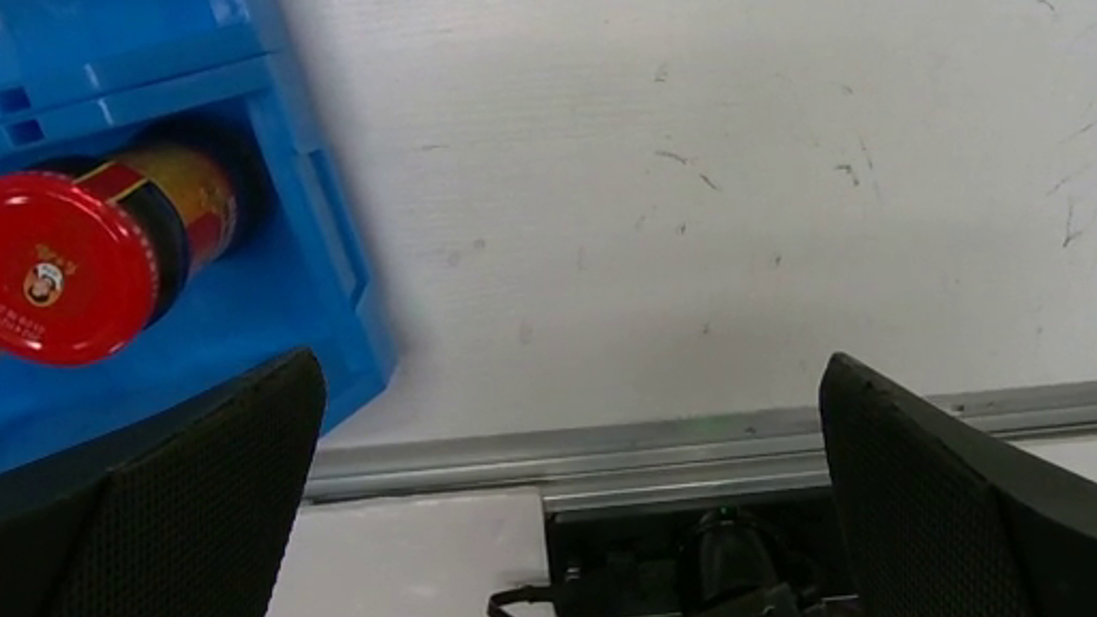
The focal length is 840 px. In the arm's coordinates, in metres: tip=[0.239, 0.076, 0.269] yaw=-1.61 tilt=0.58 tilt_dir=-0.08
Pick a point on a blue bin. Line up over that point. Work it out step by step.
Blue bin: at (78, 20)
Where the gripper would land: (579, 143)
Gap right in the image ~ -0.223 m
Gap up in the image ~ 0.056 m
Image right, in the arm's axes = (cos(yaw), sin(yaw)) = (cos(-1.61), sin(-1.61)) = (-0.039, -0.999)
Image up, in the arm's axes = (-sin(yaw), cos(yaw)) = (0.999, -0.039)
Move = gap right * image right + gap up * image up = -0.223 * (-0.039, -0.999) + 0.056 * (0.999, -0.039) = (0.065, 0.221) m
Goal = tip + move = (0.239, 0.076) + (0.065, 0.221) = (0.304, 0.297) m
Distance to move = sqrt(0.065**2 + 0.221**2) = 0.230 m
Lined up before moving (within 0.02 m)? 0.230 >= 0.02, so no
